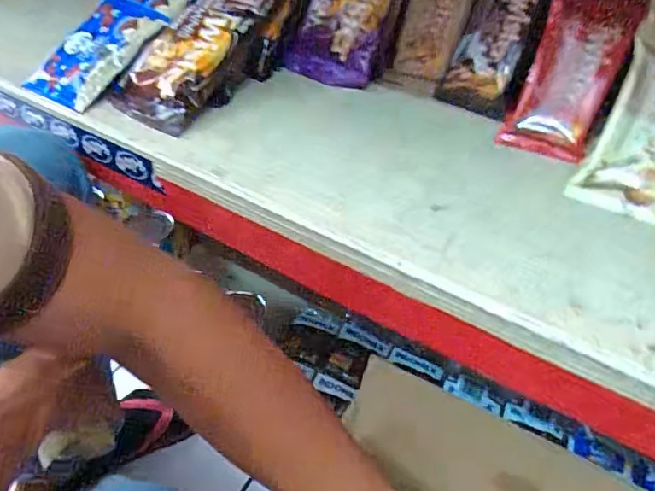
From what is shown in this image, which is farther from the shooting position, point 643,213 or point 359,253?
point 643,213

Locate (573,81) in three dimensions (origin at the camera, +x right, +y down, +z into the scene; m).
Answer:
(0.214, -0.143, 0.428)

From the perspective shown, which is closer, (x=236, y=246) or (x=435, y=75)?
(x=236, y=246)

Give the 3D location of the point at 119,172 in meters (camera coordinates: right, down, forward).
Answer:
(-0.199, -0.070, 0.466)

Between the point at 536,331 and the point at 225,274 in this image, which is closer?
the point at 536,331

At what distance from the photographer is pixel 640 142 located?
0.375m

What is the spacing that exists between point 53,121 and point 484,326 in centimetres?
44.0

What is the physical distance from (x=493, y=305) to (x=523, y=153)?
200 mm

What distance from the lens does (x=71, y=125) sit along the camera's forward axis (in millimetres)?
463

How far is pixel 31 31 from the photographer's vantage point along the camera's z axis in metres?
0.762

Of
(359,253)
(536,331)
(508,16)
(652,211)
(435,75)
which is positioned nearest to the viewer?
(536,331)

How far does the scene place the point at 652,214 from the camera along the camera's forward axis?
38.7 centimetres

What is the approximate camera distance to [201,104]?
1.571 feet

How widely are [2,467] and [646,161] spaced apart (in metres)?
0.497

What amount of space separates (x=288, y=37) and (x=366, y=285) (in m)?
0.301

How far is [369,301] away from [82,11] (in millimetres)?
642

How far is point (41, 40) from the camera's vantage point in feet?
2.503

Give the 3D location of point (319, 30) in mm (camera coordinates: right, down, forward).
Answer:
(-8, -227, 515)

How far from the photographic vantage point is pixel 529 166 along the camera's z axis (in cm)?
44.2

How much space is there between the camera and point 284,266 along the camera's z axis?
412 millimetres

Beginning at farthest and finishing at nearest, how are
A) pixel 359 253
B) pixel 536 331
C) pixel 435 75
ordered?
pixel 435 75, pixel 359 253, pixel 536 331

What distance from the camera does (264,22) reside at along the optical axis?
491 mm

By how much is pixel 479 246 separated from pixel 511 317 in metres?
0.075
